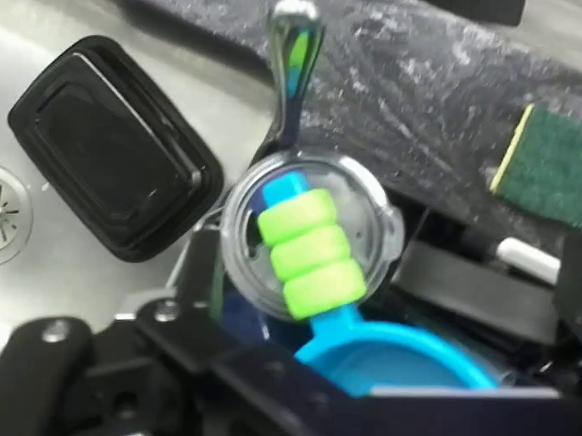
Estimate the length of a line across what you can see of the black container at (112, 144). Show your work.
Real size: about 15.2 cm
Opposite edges: (62, 196), (171, 102)
Size in the image = sqrt((171 - 62)^2 + (196 - 102)^2) = 144 px
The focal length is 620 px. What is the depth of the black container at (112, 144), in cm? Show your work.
Distance from the camera = focal length * real size / size in the image = 620 * 15.2 / 144 = 65.4 cm
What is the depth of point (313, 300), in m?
0.277
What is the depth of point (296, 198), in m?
0.286
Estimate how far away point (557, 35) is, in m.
1.252
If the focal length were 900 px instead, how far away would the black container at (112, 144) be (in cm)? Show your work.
Distance from the camera = focal length * real size / size in the image = 900 * 15.2 / 144 = 95.0 cm
